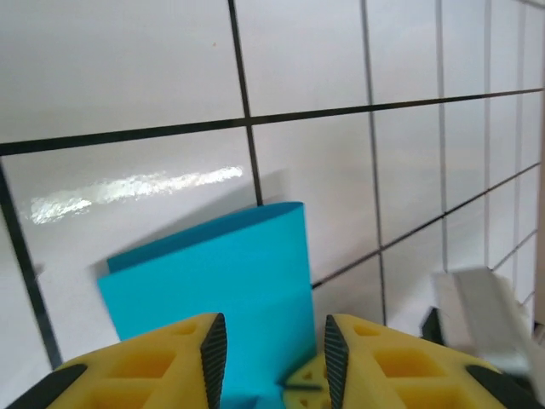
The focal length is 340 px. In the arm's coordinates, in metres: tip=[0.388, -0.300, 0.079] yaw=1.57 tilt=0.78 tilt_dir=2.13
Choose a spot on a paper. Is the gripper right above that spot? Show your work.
Paper: at (222, 273)
Spot straight below the gripper: (181, 279)
Error right in the picture ≈ 0.020 m
Error up in the picture ≈ 0.000 m
Picture right, in the arm's axes = (cos(yaw), sin(yaw)) = (cos(1.57), sin(1.57)) = (0.001, 1.000)
Picture up, in the arm's axes = (-sin(yaw), cos(yaw)) = (-1.000, 0.001)
Move = error right * picture right + error up * picture up = 0.020 * (0.001, 1.000) + 0.000 * (-1.000, 0.001) = (0.000, 0.020) m
New position = tip + move = (0.388, -0.300) + (0.000, 0.020) = (0.388, -0.280) m
Length of the move = sqrt(0.000^2 + 0.020^2) = 0.02000 m
Lined up (within 0.02 m)? 0.02000 >= 0.02, so no
